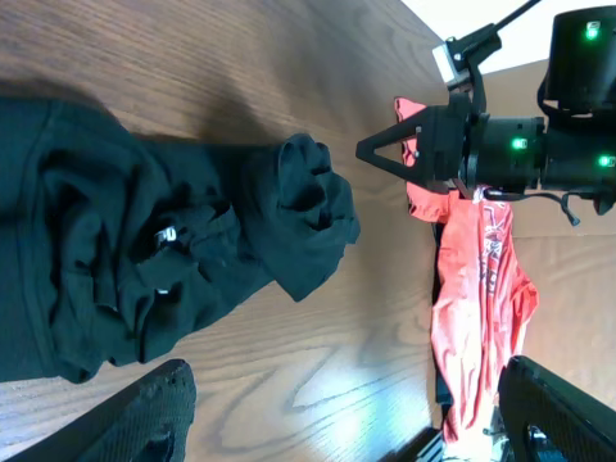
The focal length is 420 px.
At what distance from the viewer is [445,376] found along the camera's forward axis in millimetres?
731

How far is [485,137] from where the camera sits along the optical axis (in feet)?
0.988

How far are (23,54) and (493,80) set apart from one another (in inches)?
38.21

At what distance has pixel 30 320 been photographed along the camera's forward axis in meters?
0.251

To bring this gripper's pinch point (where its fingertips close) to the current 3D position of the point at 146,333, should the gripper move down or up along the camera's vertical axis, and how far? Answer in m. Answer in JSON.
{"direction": "down", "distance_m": 0.032}

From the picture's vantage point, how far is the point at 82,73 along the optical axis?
304 millimetres

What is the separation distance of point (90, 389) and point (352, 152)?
395mm

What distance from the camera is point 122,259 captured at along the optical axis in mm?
266

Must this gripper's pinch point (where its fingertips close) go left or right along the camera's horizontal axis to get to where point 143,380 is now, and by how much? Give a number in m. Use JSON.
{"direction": "left", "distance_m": 0.040}

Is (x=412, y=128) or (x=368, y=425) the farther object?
(x=368, y=425)

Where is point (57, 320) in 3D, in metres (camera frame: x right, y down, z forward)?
(-0.146, 0.052, 0.258)

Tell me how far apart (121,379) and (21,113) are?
0.619 ft

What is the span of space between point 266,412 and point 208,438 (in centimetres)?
6.9

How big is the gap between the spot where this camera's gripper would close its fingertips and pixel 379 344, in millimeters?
522

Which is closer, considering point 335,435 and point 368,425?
point 335,435

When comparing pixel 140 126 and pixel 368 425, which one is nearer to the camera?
pixel 140 126

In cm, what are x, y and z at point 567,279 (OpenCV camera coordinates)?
(58.1, 10.8, 87.6)

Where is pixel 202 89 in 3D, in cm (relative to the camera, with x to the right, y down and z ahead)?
(-9.3, -12.6, 37.9)

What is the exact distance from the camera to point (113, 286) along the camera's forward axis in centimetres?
26.9

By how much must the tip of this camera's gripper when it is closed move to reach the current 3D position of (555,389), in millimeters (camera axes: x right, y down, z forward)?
(36, -5, -24)

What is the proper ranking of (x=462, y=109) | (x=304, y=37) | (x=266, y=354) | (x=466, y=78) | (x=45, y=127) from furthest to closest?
1. (x=304, y=37)
2. (x=266, y=354)
3. (x=466, y=78)
4. (x=462, y=109)
5. (x=45, y=127)

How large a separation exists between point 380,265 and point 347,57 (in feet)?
0.957

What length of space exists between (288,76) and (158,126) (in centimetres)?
17.8

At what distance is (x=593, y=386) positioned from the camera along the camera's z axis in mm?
850

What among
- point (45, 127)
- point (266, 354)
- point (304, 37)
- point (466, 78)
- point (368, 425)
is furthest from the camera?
point (368, 425)

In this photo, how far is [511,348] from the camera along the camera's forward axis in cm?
93.1

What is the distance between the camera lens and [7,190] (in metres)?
0.260
